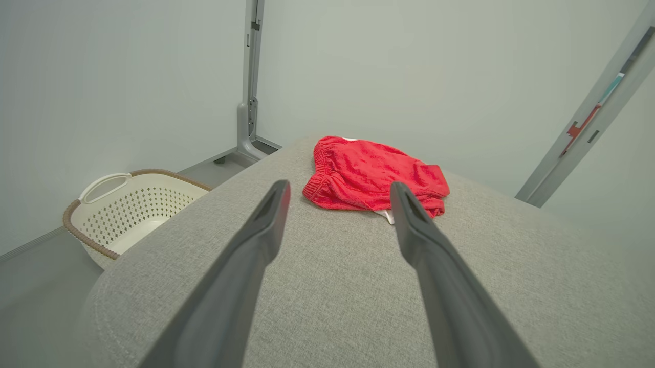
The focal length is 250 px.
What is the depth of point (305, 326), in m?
0.20
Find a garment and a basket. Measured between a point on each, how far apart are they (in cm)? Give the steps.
Garment: pixel (373, 176), depth ~ 35.0 cm
Basket: pixel (128, 204), depth ~ 63.9 cm
Offset in the image plane ~ 59.2 cm
Depth offset = 63.9 - 35.0 = 28.9 cm
Distance = sqrt(offset in the image plane**2 + depth offset**2) = sqrt(59.2**2 + 28.9**2) = 65.9 cm
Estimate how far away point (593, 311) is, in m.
0.26
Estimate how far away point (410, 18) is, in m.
0.67
